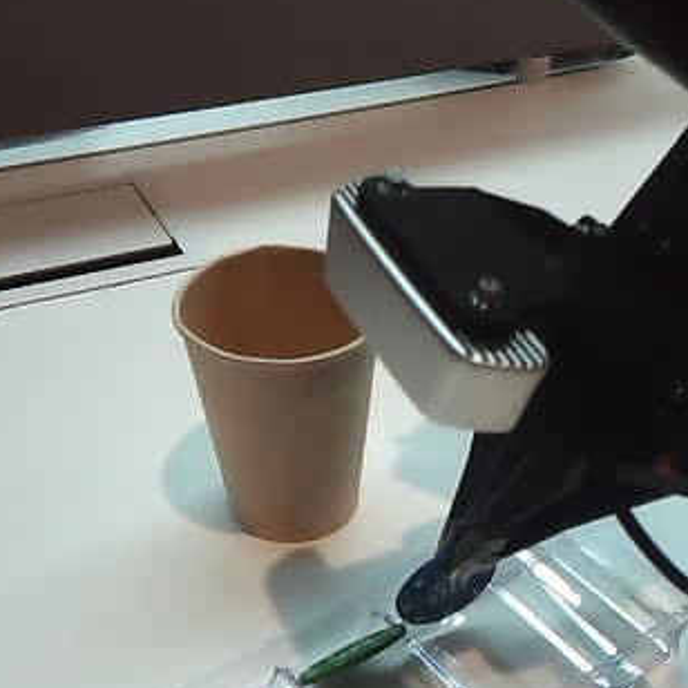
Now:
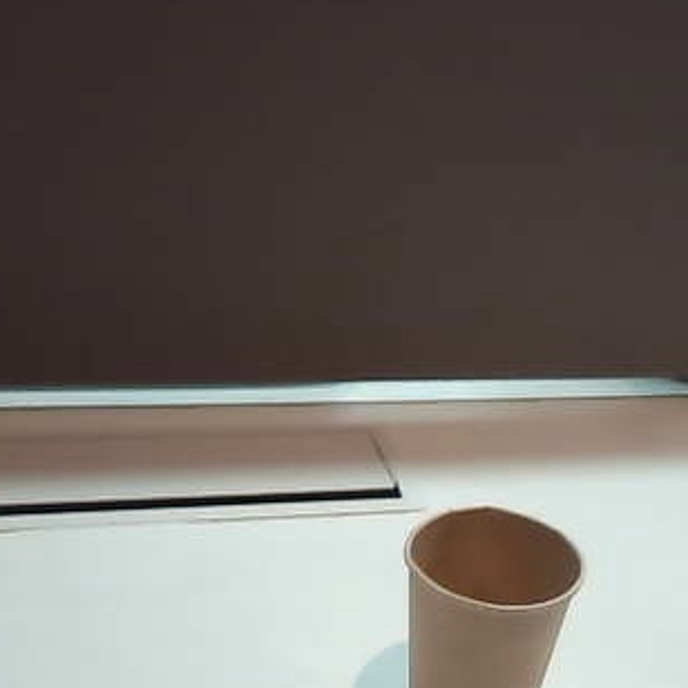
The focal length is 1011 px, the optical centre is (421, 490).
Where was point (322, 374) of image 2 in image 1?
[62, 119]
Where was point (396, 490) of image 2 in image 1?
[175, 245]
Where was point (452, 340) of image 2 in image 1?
[208, 55]
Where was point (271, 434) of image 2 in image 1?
[15, 203]
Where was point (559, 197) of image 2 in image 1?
out of view
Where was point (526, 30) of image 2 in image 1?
out of view
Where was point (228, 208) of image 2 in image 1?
out of view
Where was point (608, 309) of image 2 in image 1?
out of view
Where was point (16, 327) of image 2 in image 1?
out of view
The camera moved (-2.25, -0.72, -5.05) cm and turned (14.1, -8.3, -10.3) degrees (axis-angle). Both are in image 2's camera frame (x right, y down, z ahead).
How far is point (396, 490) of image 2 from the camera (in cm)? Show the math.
Match in image 1: (175, 245)
Lens distortion: small
Without the rotation = (175, 245) rotated by (-14.1, 8.3, 10.3) degrees = (354, 475)
Parallax in x = 354 - 396 = -42 px
Pixels from centre = 354 - 421 = -67 px
Depth = (focal length · move right - pixels from centre · move ahead) / parallax = (1011 · (-2.25) - (-67) · (-5.05)) / (-42) = (-2274.75 - 338.35) / (-42) = -2613.1 / (-42) = 62.2 cm
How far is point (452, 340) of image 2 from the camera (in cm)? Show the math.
Match in image 1: (208, 55)
Lens distortion: small
Without the rotation = (208, 55) rotated by (-14.1, 8.3, 10.3) degrees = (420, 315)
Parallax in x = 420 - 452 = -32 px
Pixels from centre = 420 - 421 = -1 px
Depth = (focal length · move right - pixels from centre · move ahead) / parallax = (1011 · (-2.25) - (-1) · (-5.05)) / (-32) = (-2274.75 - 5.05) / (-32) = -2279.8 / (-32) = 71.2 cm
